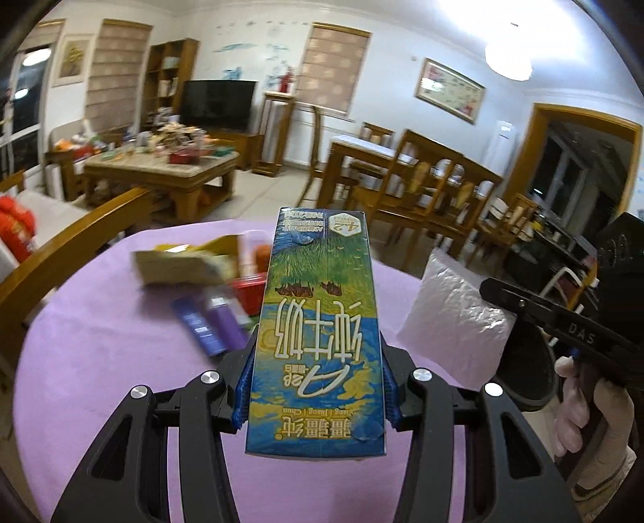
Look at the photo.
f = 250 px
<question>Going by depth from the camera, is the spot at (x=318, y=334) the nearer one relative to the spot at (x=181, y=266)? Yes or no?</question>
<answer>Yes.</answer>
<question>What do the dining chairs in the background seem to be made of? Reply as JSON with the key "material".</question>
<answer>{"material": "wood"}</answer>
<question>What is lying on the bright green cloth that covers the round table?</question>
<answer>The cloth is light purple, not green.</answer>
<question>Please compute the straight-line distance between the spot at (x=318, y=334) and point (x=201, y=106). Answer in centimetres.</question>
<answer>383.4cm.</answer>
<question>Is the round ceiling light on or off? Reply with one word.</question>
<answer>On</answer>
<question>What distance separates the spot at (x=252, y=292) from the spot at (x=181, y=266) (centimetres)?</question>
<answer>9.2cm.</answer>
